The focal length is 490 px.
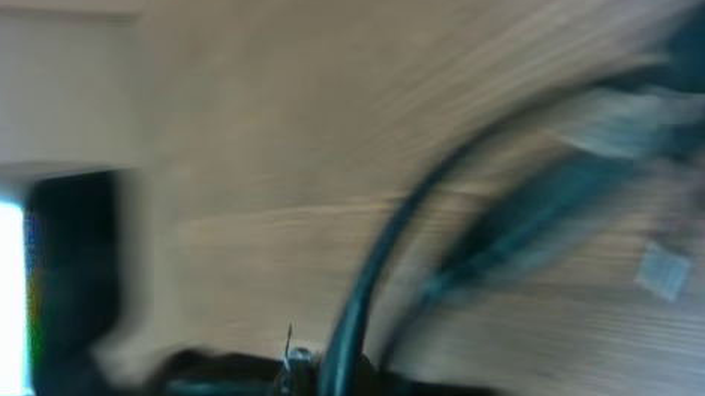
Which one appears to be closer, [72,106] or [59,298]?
[59,298]

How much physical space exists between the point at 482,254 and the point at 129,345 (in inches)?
29.51

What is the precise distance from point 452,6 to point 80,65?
0.759 m

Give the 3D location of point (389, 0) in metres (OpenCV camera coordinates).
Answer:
(0.030, -0.158, 0.389)

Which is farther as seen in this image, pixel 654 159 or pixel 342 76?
pixel 342 76

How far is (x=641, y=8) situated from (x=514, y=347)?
0.235 meters

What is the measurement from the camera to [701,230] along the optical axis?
25.3cm

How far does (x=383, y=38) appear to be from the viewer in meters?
0.401

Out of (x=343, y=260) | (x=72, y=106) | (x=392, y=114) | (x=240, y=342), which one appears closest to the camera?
(x=392, y=114)

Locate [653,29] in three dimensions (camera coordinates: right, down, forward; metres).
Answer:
(0.155, -0.087, 0.253)

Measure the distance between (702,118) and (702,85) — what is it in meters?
0.016

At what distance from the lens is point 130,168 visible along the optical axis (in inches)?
34.98

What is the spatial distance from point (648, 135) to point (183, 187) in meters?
0.723

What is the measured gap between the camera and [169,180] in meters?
0.869

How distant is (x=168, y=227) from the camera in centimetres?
92.0

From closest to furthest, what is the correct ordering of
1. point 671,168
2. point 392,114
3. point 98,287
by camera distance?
point 98,287 → point 671,168 → point 392,114

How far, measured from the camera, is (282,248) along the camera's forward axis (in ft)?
1.963

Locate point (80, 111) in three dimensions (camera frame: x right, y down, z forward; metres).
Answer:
(-0.483, -0.154, 0.846)

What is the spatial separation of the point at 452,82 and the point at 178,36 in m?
0.522

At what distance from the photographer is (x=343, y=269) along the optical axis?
50.4cm

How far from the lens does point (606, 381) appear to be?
307 millimetres

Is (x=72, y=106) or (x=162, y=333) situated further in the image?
(x=162, y=333)

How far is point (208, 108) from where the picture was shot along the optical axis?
2.261 feet
